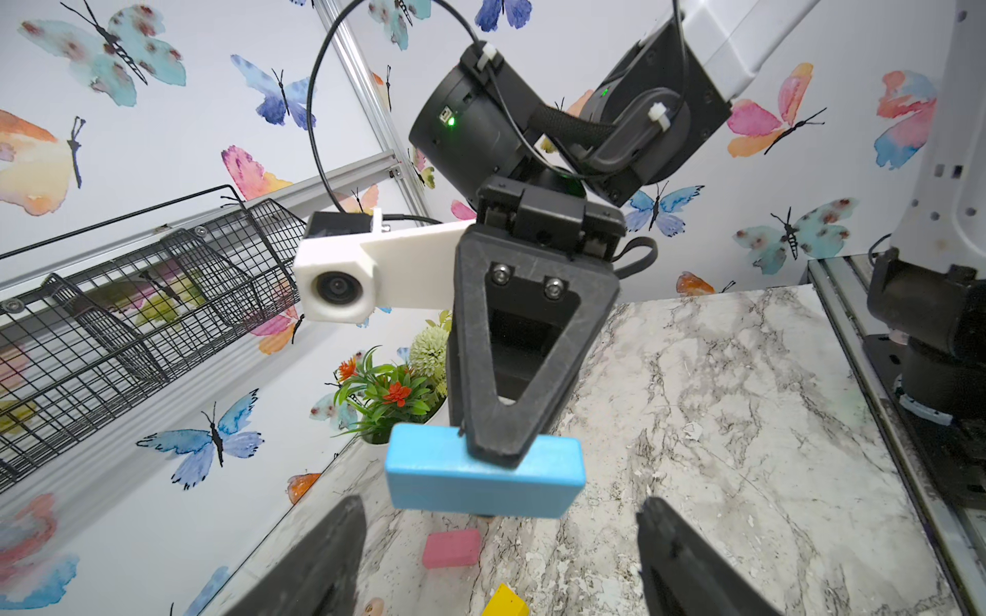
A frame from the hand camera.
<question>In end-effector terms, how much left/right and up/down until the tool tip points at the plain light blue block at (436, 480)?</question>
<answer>Left 1.6 centimeters / up 0.9 centimeters</answer>
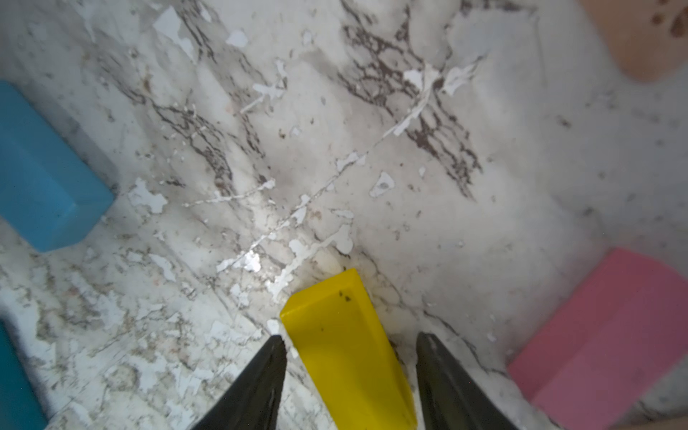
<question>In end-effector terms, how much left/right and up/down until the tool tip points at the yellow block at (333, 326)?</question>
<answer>Left 0.5 centimeters / up 1.7 centimeters</answer>
